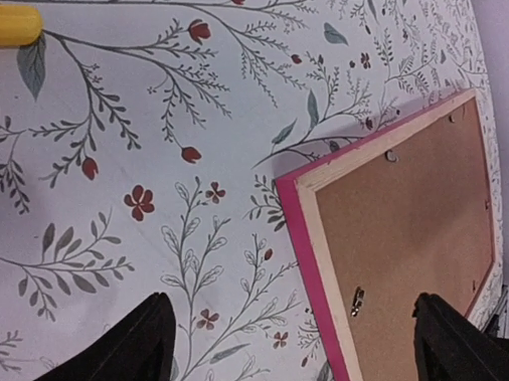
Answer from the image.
Question: With left and right reversed by mistake, which of the small metal clip @ column 359, row 295 or the yellow-handled screwdriver @ column 6, row 30 would be picked as 'the one on the left'? Answer in JSON.
Answer: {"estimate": "the small metal clip"}

Question: If the robot must leave behind whichever item appears nearer the bottom of the photo, which of the small metal clip @ column 359, row 295 or the yellow-handled screwdriver @ column 6, row 30 does it take? Answer in JSON.
Answer: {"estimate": "the yellow-handled screwdriver"}

Question: Which side of centre, left or right, is the only one the yellow-handled screwdriver @ column 6, row 30 is present in? Answer in JSON.
Answer: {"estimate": "left"}

